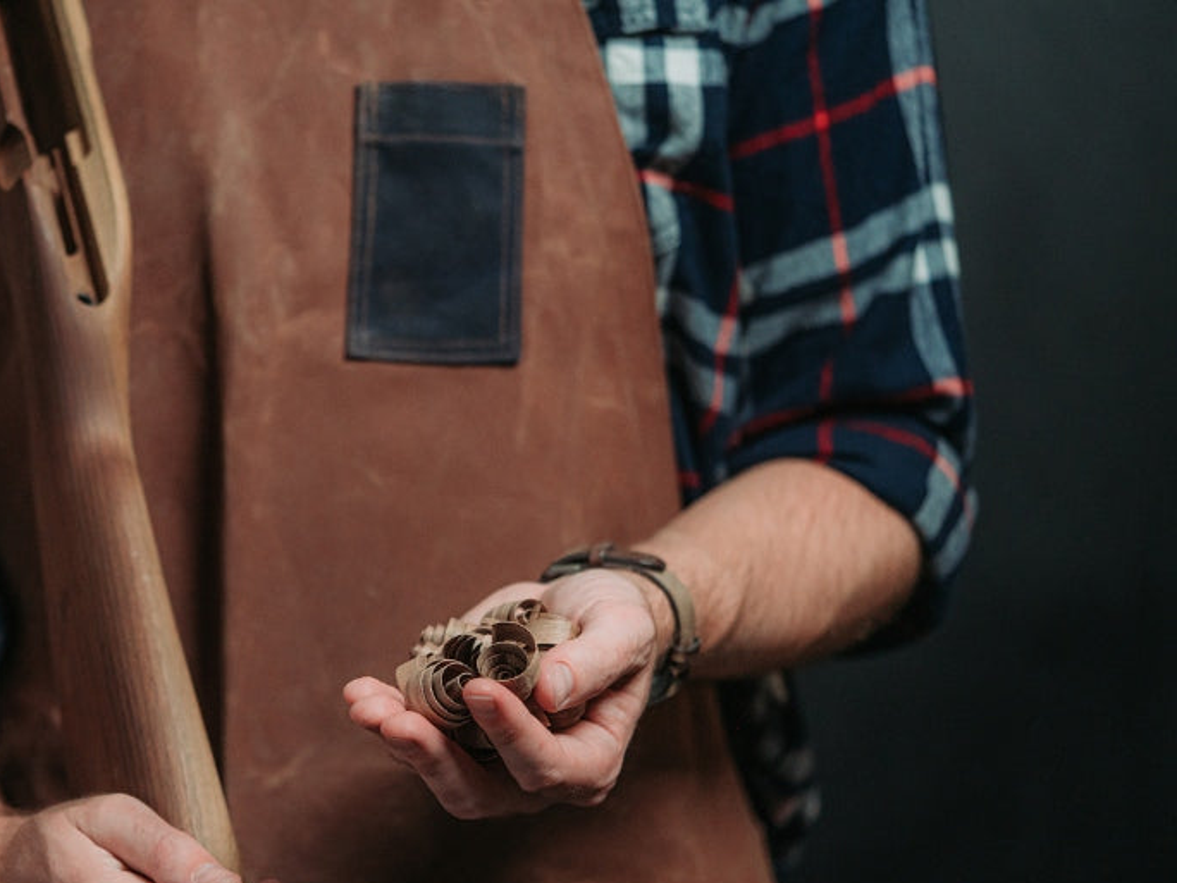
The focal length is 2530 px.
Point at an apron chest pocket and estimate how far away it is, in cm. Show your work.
Position in the image: (436, 224)
Edge pixels: (432, 362), (443, 83)
Size in pixels = √((443 - 432)² + (362 - 83)²) = 279 px
True size ≈ 14.6 cm
Distance = focal length · true size / size in pixels = 2530 · 14.6 / 279 = 132.4 cm
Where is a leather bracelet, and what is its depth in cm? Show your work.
Position in the image: (658, 579)
Edge pixels: (594, 546), (690, 660)
Size in pixels = √((690 - 594)² + (660 - 546)²) = 149 px
True size ≈ 7.2 cm
Distance = focal length · true size / size in pixels = 2530 · 7.2 / 149 = 122.3 cm
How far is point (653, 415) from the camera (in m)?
1.37
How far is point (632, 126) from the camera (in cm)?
135.7
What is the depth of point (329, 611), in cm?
129.7
